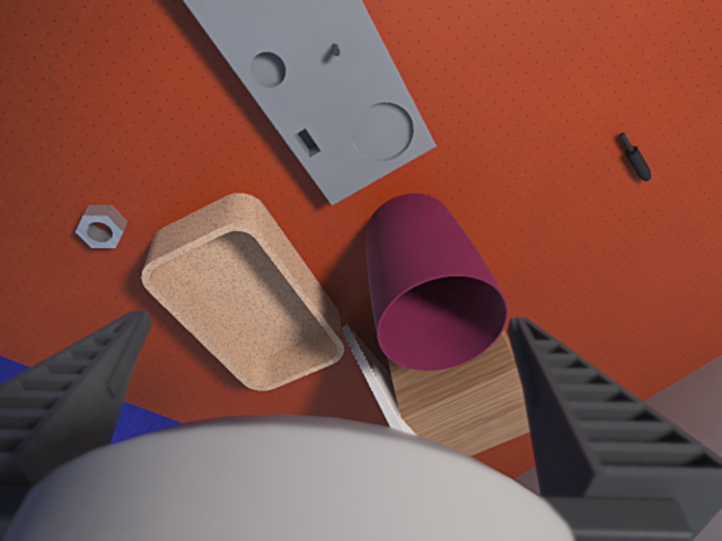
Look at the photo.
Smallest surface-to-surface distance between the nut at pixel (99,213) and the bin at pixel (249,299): 20 millimeters
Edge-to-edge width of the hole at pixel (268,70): 20 millimeters
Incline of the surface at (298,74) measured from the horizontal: 0 degrees
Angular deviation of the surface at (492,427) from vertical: 90 degrees
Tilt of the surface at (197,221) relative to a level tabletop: 90 degrees
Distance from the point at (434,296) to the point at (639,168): 174 millimeters
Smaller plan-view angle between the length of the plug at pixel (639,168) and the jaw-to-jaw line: 48 degrees
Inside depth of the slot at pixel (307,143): 12 millimeters
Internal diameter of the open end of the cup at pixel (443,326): 78 millimeters
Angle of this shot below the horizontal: 51 degrees
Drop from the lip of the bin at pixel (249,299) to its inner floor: 34 millimeters
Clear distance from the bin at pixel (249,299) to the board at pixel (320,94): 44 millimeters
